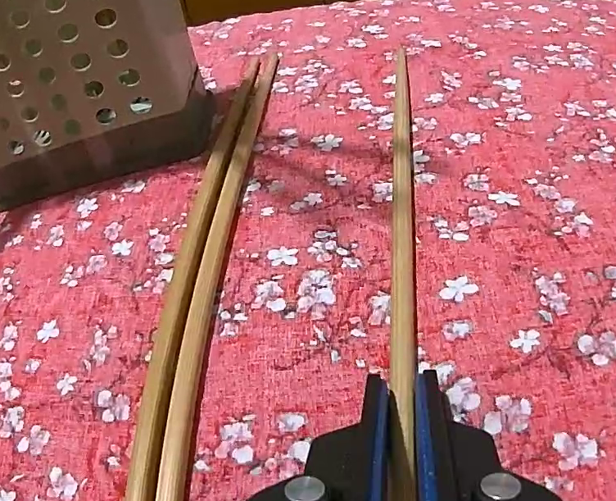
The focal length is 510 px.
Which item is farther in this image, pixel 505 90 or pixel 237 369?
pixel 505 90

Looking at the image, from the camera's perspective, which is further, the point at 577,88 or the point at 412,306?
the point at 577,88

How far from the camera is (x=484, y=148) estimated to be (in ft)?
0.63

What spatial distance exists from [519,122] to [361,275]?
0.10 metres

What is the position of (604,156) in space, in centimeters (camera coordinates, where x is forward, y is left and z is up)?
(17.6, -11.8, 3.9)

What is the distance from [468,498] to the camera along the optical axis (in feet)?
0.25

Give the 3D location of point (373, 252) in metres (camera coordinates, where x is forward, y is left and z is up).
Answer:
(0.166, -0.021, -0.001)

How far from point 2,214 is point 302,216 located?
17.3cm

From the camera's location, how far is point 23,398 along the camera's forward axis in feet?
0.51

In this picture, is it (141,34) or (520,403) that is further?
(141,34)

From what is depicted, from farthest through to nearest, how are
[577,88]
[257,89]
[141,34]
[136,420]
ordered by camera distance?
1. [257,89]
2. [577,88]
3. [141,34]
4. [136,420]

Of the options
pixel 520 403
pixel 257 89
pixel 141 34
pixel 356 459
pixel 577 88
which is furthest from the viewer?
pixel 257 89

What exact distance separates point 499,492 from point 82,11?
20.6 centimetres

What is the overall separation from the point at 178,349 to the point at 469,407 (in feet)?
0.29

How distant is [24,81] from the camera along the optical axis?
19.0 cm

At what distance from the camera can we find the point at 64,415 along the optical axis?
0.15 metres

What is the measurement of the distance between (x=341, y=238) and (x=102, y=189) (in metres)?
0.12

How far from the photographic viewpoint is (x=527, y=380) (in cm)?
12.3

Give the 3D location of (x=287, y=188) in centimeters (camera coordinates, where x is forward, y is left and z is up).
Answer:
(19.5, 0.8, 2.4)

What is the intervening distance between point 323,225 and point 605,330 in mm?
100

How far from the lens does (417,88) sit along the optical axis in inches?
9.03

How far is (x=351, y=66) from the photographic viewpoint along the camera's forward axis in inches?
10.02

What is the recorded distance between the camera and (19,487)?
0.13 m
